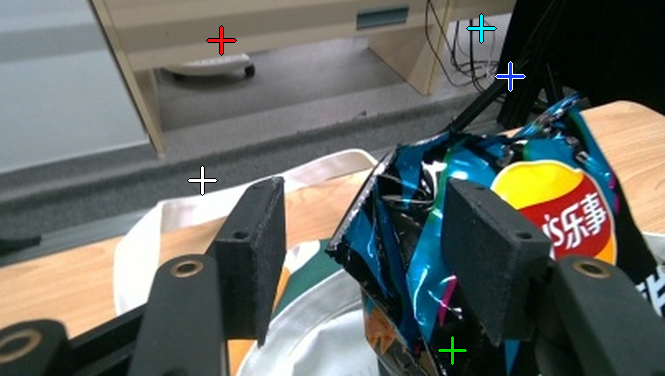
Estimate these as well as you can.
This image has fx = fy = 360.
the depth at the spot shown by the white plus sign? 1.26 m.
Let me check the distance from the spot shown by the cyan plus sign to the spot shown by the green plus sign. 1.80 m.
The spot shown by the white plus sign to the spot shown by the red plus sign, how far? 0.48 m.
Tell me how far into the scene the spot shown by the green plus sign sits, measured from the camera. 0.10 m.
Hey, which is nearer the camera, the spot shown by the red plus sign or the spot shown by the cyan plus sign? The spot shown by the red plus sign.
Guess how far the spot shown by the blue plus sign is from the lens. 1.31 m.
